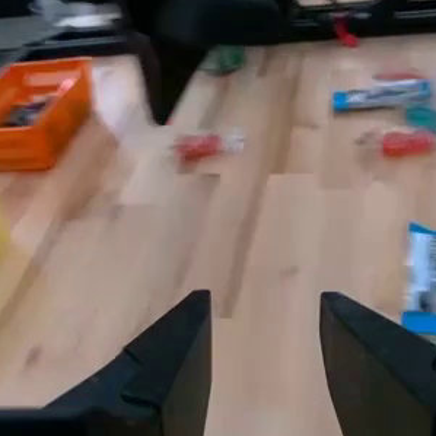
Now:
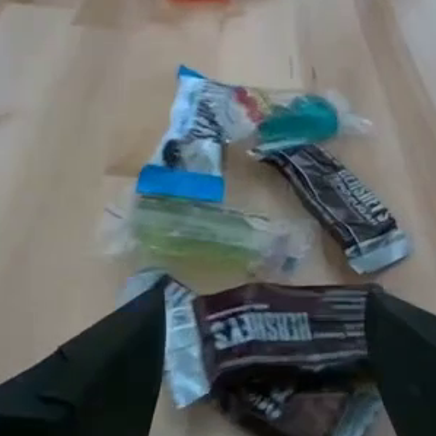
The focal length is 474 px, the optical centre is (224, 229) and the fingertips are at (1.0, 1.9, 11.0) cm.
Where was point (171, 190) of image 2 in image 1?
[426, 329]
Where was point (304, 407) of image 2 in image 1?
out of view
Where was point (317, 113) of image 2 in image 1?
out of view
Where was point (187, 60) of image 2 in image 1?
[409, 213]
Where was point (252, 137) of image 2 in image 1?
out of view
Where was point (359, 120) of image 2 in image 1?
out of view
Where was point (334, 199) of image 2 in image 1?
out of view
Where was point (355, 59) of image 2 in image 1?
out of view
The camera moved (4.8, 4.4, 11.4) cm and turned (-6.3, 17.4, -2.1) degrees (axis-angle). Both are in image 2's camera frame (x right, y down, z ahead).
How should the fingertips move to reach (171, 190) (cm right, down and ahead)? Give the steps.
Match in image 1: (426, 329)
Lens distortion: small
Corrected for the turn = (426, 329) rotated by (6.3, -17.4, 2.1) degrees = (267, 274)
Shift in x = 267 - 171 = 96 px
Pixels from centre = 267 - 224 = 43 px
Depth = (focal length · move right - pixels from centre · move ahead) / shift = (474 · 4.8 - 43 · 11.4) / 96 = (2275.2 - 490.2) / 96 = 1785 / 96 = 18.6 cm
Right of the camera = (x - centre x) · depth / focal length = (171 - 224) · 18.6 / 474 = -2.1 cm
Down from the camera = (y - centre y) · depth / focal length = (190 - 229) · 18.6 / 474 = -1.5 cm
From the fingertips = (right, down, depth) - fingertips = (-2.1, -1.5, 18.6) - (1.0, 1.9, 11.0) = (-3.1, -3.4, 7.6) cm
Is that point where the fingertips would close? no
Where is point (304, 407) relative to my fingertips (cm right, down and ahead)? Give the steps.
Match in image 1: out of view, so can't triangulate
Depth ≈ 13.5 cm
Right of the camera = (x - centre x) · depth / focal length = (304 - 224) · 13.5 / 474 = 2.3 cm
Down from the camera = (y - centre y) · depth / focal length = (407 - 229) · 13.5 / 474 = 5.1 cm
From the fingertips = (right, down, depth) - fingertips = (2.3, 5.1, 13.5) - (1.0, 1.9, 11.0) = (1.3, 3.2, 2.5) cm
Is that point where the fingertips would close? no
